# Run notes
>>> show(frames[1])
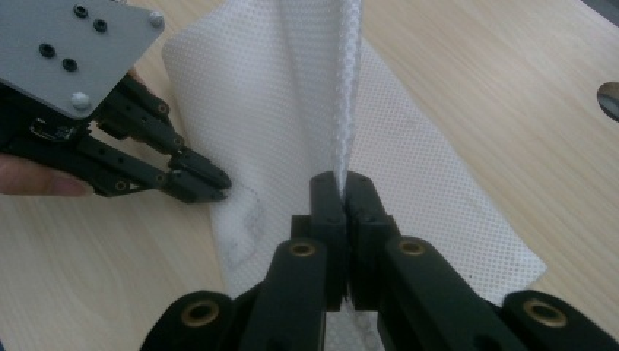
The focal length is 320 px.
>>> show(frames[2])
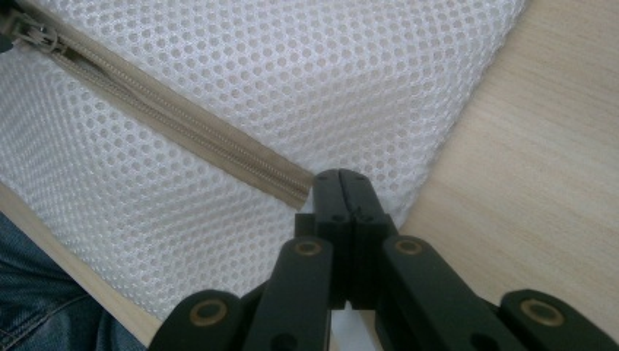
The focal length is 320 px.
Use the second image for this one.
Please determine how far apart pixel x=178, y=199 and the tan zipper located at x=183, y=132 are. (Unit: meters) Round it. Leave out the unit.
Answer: 0.02
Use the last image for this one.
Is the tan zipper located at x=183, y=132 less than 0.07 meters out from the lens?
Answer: no
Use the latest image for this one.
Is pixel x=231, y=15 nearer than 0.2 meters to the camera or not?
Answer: yes
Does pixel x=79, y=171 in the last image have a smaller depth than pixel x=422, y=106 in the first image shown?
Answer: yes
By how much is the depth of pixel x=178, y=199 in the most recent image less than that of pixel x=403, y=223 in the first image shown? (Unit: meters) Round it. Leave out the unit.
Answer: 0.15
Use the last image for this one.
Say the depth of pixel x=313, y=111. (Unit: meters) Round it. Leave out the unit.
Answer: 0.10
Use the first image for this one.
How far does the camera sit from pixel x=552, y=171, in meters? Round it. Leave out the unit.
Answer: 0.27
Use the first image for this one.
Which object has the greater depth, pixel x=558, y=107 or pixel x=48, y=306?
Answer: pixel x=558, y=107
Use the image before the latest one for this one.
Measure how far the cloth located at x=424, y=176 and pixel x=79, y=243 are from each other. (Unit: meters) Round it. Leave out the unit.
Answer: 0.27
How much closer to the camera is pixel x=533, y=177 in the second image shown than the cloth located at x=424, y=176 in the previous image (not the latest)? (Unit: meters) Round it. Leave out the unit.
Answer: 0.16
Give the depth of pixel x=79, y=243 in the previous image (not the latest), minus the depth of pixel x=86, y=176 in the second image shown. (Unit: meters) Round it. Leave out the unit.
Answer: 0.11
